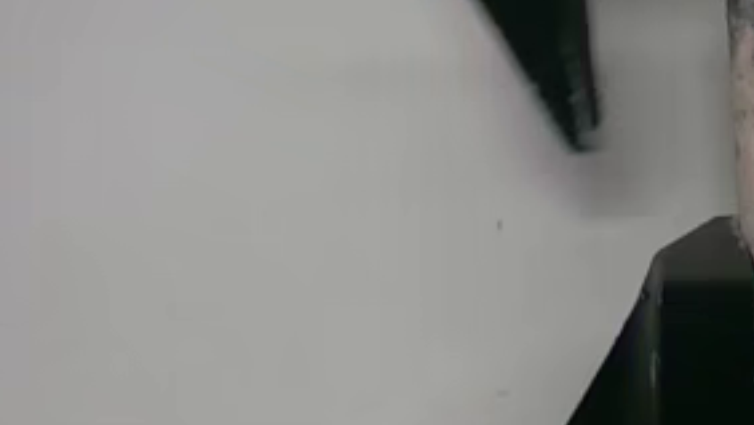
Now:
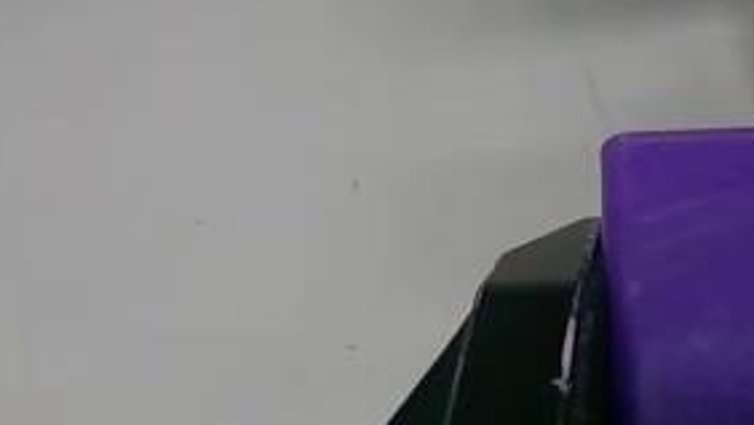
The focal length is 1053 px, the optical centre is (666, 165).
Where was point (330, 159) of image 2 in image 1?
[477, 194]
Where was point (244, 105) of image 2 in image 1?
[387, 132]
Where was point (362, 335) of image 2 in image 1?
[516, 378]
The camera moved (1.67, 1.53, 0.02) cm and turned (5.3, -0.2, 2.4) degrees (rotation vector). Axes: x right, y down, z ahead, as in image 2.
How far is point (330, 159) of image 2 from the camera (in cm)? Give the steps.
Match in image 1: (477, 194)
Lens distortion: small
Without the rotation = (477, 194) rotated by (-5.3, 0.2, -2.4) degrees = (483, 300)
Disparity in x = 483 - 330 = 153 px
Pixels from centre = 483 - 666 = -183 px
Depth = (focal length * move right - pixels from centre * move ahead) / disparity = (1053 * 1.67 - (-183) * 0.02) / 153 = (1758.51 - (-3.66)) / 153 = 1762.17 / 153 = 11.5 cm
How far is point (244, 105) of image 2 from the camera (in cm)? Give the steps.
Match in image 1: (387, 132)
Lens distortion: small
Without the rotation = (387, 132) rotated by (-5.3, 0.2, -2.4) degrees = (391, 241)
Disparity in x = 391 - 244 = 147 px
Pixels from centre = 391 - 666 = -275 px
Depth = (focal length * move right - pixels from centre * move ahead) / disparity = (1053 * 1.67 - (-275) * 0.02) / 147 = (1758.51 - (-5.5)) / 147 = 1764.01 / 147 = 12.0 cm
